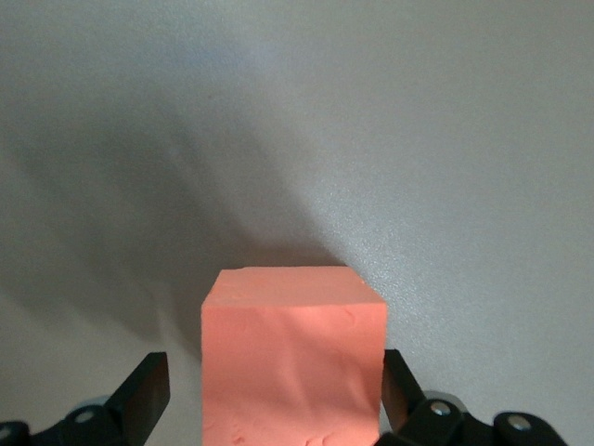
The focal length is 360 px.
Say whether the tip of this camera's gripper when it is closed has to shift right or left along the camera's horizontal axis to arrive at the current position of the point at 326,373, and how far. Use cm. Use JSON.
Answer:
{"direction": "right", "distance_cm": 2.0}

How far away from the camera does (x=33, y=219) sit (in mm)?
162

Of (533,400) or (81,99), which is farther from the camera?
(533,400)

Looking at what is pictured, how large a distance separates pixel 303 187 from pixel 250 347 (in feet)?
0.27

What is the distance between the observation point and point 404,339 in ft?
0.60

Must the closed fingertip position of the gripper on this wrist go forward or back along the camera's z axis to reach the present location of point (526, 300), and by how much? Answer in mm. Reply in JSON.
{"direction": "forward", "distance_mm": 22}

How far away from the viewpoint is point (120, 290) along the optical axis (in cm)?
16.8

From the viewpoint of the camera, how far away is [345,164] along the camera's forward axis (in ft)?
0.56

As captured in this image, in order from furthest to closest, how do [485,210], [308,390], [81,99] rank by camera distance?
[485,210]
[81,99]
[308,390]

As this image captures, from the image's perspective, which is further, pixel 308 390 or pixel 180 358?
pixel 180 358

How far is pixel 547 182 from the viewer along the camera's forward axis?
0.18 m

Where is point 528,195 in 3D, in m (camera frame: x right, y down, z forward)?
(0.116, -0.015, 0.180)

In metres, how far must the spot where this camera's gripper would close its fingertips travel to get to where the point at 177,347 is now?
0.05

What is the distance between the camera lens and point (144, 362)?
136mm

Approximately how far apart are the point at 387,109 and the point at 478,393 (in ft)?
0.51

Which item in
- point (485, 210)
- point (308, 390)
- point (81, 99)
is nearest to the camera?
point (308, 390)

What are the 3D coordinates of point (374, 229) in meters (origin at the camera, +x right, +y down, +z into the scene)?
(0.037, 0.003, 0.176)

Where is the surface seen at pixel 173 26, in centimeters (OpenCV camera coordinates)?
(-5.6, -8.8, 15.9)

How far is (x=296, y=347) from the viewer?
0.11 m

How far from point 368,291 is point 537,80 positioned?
0.14 m

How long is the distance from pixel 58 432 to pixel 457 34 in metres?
0.22

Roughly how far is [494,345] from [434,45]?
154mm

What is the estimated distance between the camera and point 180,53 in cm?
16.0

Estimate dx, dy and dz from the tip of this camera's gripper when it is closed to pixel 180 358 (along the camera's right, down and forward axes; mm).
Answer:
(-47, 5, 10)

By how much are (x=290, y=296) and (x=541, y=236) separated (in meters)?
0.14

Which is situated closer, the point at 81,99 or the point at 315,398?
the point at 315,398

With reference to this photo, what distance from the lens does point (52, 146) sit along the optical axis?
159mm
